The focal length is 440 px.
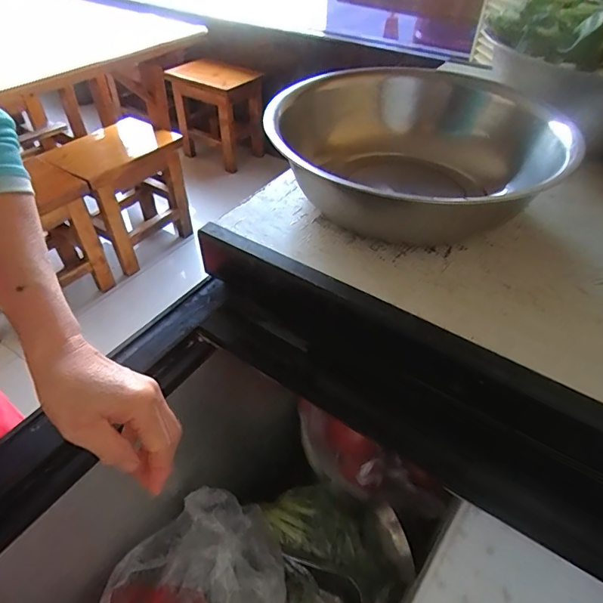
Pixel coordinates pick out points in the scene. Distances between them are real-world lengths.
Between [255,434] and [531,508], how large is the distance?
48.2 centimetres

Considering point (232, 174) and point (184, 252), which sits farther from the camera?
point (232, 174)

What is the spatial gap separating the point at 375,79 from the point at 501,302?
325 millimetres

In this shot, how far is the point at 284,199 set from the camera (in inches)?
19.97

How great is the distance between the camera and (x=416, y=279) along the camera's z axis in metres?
0.414

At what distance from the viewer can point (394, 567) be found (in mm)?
546

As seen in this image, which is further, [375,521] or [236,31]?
[236,31]

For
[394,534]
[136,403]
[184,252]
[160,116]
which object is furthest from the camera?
[184,252]

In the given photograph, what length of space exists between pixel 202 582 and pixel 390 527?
0.753 feet

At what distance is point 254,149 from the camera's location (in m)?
2.460

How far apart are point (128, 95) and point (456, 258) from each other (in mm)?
2446

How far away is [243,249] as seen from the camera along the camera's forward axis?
44.7 cm

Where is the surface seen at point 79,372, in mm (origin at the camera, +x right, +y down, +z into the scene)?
(-162, 52, 320)

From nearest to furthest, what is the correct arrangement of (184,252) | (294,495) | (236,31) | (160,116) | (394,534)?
(394,534), (294,495), (160,116), (184,252), (236,31)

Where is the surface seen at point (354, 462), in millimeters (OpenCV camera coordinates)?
(74, 226, 617)

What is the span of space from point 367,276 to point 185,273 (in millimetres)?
1636

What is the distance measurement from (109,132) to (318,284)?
1.947 meters

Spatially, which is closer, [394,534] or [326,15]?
[394,534]

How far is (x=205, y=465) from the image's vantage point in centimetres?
72.2

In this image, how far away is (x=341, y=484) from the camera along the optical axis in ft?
2.169

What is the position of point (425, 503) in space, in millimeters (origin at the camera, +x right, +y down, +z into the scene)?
(168, 273, 593)

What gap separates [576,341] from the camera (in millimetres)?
364

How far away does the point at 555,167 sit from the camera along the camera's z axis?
17.82 inches
